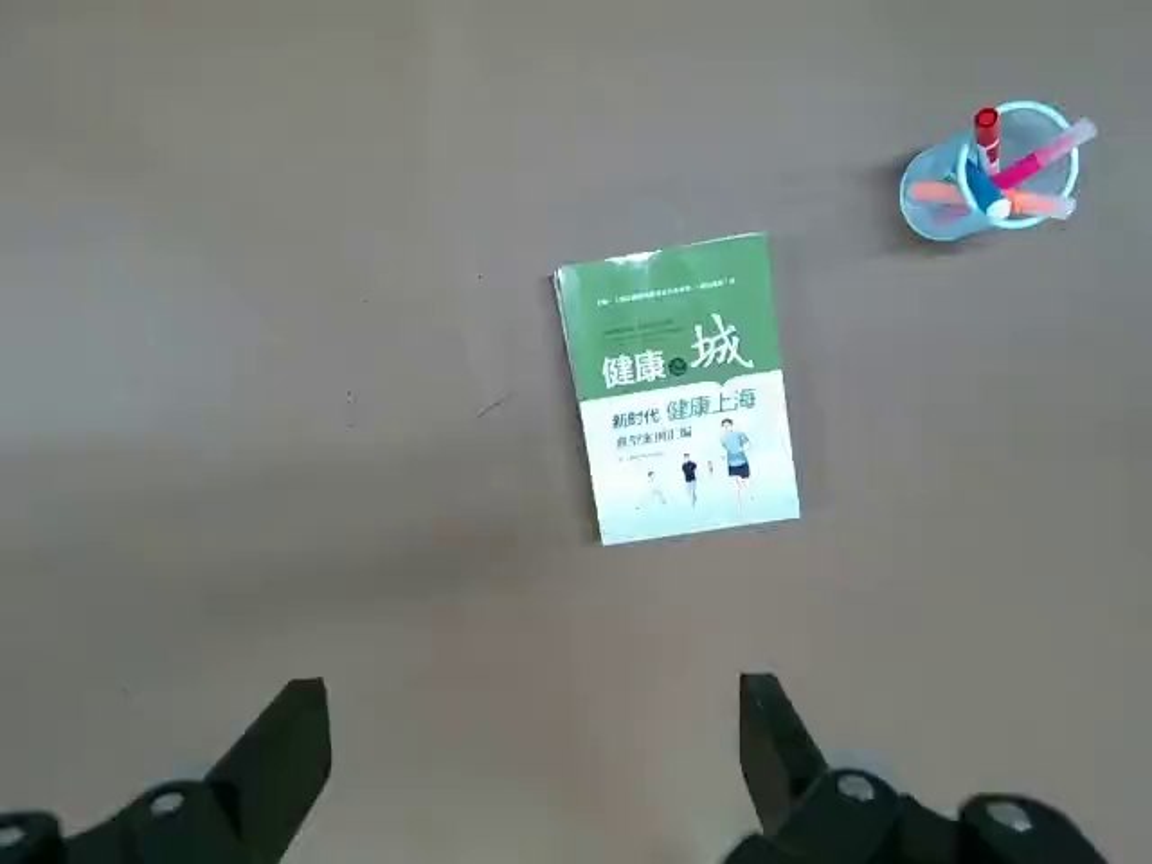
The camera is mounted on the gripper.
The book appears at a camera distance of 57.8 cm.
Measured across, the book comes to 17.1 cm.
